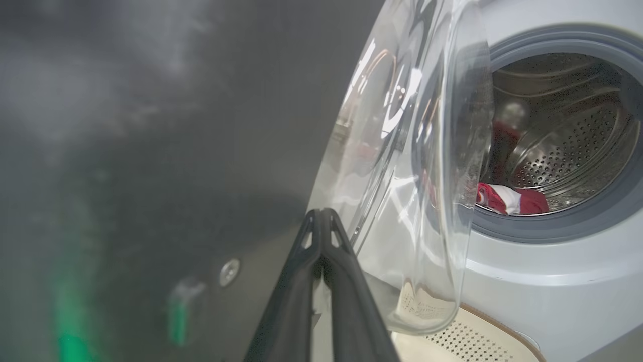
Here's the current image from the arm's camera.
Find the real distance, not the image one, between point [507, 37] and point [509, 239]. (Unit: centimetres)
Answer:
Around 35.1 centimetres.
How far away from the viewer does point [536, 35] sit? (Unit: centimetres)
Answer:
Around 31.8 centimetres.
What's the additional depth of point [509, 239] compared with point [597, 218]? (Unit: centimetres)
Answer:
Around 8.4 centimetres.
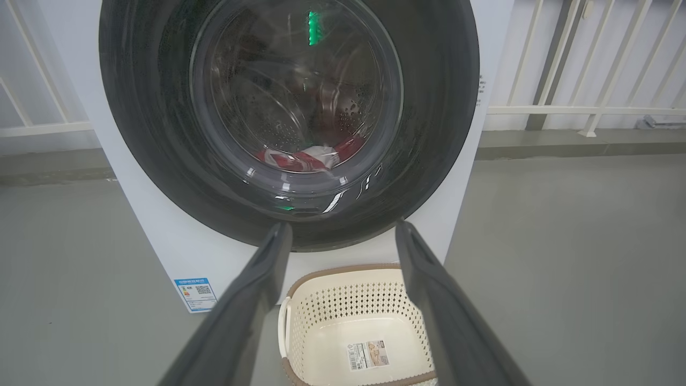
Find the real distance, not the image one, between point [67, 124] and point [299, 76]. (Unit: centimetres)
Answer:
Around 135.9 centimetres.
How far away from the viewer does point [522, 272] sit? (Unit: centimetres)
Answer:
Around 72.3 centimetres.
What's the additional depth of point [541, 62] compared with point [299, 76]? (Unit: centimetres)
Answer:
Around 89.8 centimetres.
